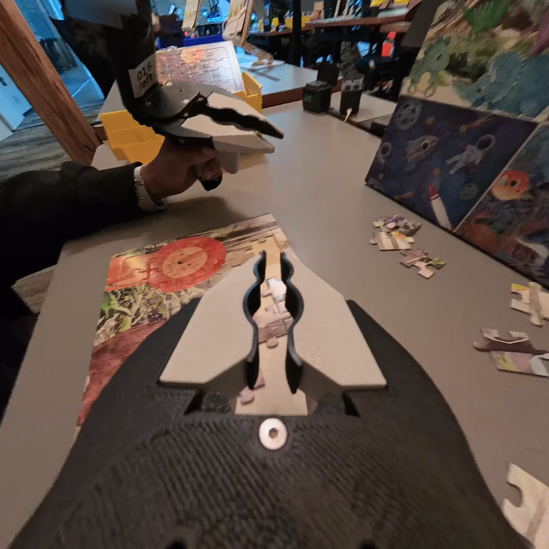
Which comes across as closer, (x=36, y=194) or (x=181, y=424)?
(x=181, y=424)

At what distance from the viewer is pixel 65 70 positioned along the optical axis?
181.87 inches

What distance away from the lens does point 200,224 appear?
326 millimetres

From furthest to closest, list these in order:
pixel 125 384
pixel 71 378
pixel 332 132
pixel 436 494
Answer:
pixel 332 132, pixel 71 378, pixel 125 384, pixel 436 494

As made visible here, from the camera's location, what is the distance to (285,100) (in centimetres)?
71.4

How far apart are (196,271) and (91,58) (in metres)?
2.21

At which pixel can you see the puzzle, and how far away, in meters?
(142, 297), 0.247 meters

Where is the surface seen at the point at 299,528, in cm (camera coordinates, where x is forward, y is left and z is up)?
(3.8, -0.4, -4.2)

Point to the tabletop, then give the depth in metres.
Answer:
(342, 208), 0.325 metres

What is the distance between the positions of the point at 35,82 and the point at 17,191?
1.67m

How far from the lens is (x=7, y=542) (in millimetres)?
134

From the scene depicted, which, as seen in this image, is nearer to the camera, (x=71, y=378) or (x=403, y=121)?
(x=71, y=378)

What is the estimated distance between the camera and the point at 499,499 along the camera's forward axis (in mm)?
128

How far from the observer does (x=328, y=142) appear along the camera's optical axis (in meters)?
0.48

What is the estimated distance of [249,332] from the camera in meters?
0.08

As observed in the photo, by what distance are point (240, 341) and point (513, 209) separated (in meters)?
0.29

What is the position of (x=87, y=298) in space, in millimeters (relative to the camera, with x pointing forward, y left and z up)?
(253, 205, -26)

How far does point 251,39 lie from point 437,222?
16.638 feet

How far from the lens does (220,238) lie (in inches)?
11.90
